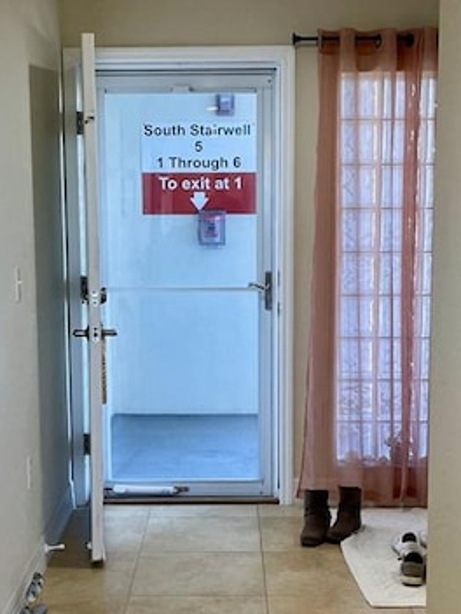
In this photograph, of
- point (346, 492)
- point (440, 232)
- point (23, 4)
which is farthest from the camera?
point (346, 492)

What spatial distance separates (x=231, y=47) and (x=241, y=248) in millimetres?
924

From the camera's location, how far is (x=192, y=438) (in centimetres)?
487

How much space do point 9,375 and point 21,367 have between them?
21cm

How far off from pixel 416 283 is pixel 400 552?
3.94 ft

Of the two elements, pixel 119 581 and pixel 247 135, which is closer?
pixel 119 581

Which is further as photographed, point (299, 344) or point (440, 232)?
point (299, 344)

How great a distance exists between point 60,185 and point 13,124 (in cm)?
103

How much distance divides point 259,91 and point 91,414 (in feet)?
5.75

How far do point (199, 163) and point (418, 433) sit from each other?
5.30ft

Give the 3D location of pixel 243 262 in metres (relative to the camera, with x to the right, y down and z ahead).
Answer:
(0.06, -0.21, 4.68)

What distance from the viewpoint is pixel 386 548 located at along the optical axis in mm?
4038

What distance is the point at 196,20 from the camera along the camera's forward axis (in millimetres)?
4434

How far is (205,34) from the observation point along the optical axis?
4434 mm

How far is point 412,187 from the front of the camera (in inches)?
170

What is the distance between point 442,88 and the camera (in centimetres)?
226

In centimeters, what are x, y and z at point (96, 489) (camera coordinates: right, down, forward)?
(-52, 71, 374)

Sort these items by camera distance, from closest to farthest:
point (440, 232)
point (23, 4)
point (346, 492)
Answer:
point (440, 232) → point (23, 4) → point (346, 492)

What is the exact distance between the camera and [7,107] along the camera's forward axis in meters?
3.28

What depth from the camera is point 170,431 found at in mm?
4836

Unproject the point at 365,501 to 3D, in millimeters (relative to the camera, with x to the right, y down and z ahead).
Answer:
(627, 907, 4518)

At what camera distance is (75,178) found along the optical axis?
4504mm

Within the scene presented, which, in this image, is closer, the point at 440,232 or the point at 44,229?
the point at 440,232
